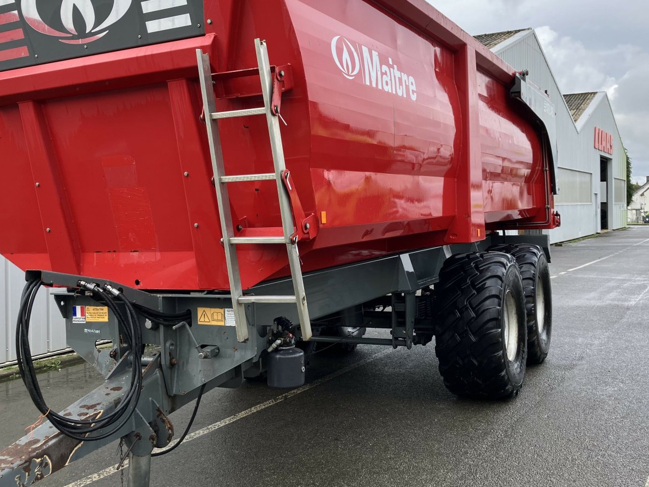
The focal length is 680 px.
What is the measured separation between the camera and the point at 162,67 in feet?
10.7

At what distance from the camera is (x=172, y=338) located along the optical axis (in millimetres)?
3676

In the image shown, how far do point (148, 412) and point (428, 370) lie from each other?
406cm

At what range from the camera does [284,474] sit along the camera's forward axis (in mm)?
4391

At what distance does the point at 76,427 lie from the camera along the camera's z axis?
126 inches

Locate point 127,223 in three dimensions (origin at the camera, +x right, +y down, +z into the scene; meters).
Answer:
(-1.10, -0.11, 3.77)

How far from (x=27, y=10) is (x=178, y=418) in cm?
347

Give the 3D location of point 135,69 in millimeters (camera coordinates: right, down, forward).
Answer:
(-944, -869, 3329)

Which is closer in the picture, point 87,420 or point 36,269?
point 87,420

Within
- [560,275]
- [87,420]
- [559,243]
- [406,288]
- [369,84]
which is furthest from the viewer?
[559,243]

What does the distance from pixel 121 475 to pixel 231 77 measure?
2.28m

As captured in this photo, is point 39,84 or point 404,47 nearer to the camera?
point 39,84

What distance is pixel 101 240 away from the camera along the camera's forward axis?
390 cm

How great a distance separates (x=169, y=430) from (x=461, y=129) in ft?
10.6

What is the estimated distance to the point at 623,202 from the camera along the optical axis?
49.7 meters

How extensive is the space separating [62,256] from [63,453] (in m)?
1.24

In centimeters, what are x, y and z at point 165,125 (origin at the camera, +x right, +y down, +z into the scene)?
(-81, -61, 344)

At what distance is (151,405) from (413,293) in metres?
2.38

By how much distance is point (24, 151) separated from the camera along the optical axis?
12.5 ft

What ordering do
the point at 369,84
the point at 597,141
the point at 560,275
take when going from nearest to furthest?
the point at 369,84 < the point at 560,275 < the point at 597,141

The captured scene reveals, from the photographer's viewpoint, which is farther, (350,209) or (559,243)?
(559,243)

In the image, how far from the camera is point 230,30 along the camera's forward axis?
3.18 meters

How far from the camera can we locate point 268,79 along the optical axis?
300 cm
